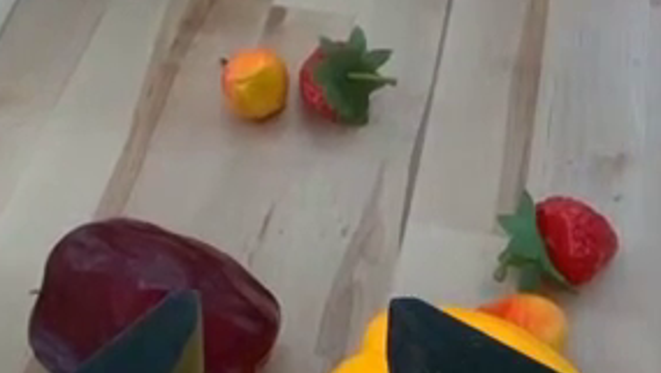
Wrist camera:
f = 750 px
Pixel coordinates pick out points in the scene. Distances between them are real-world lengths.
The distance of pixel (367,311) from pixel (365,184) is about 0.058 m.
As for pixel (24,1) and pixel (367,311), the farther away is pixel (24,1).
Of pixel (249,362) and pixel (471,121), the camera is farther from pixel (471,121).
Weighing pixel (5,26) against pixel (33,276) for camera distance, the nearer is pixel (33,276).
The depth of pixel (365,184) is 0.320 m.
